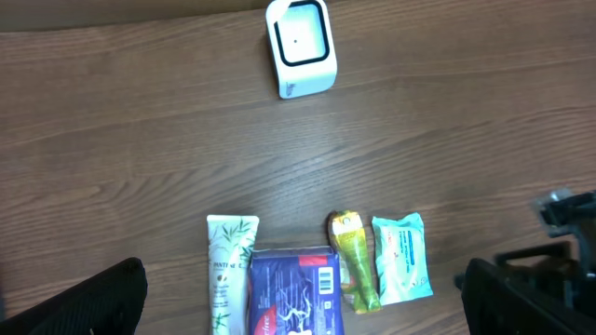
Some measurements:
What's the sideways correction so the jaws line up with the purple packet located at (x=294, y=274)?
left 6 mm
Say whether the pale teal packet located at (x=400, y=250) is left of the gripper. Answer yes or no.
no
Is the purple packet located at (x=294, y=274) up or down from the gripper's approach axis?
down
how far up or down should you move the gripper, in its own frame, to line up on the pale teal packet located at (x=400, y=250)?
down 227 mm
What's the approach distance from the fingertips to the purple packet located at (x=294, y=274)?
220 mm
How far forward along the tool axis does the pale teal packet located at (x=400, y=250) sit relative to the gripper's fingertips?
268 mm
